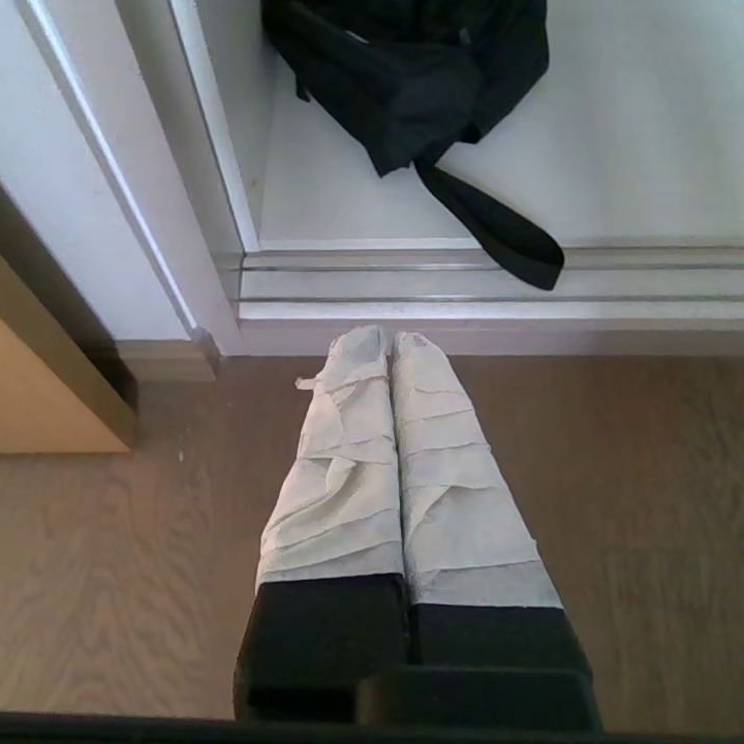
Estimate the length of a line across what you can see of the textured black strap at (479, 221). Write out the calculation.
Physical size ≈ 16.9 cm
Opposite edges: (427, 188), (560, 272)
Size in pixels = √((560 - 427)² + (272 - 188)²) = 157 px
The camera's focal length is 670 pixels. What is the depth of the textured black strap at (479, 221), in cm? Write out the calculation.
Depth = focal length · physical size / size in pixels = 670 · 16.9 / 157 = 72.1 cm
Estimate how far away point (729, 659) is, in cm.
61.1
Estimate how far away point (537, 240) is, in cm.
70.4
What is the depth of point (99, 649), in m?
0.65
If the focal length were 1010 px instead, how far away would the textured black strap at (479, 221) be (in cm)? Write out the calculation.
Depth = focal length · physical size / size in pixels = 1010 · 16.9 / 157 = 108.7 cm
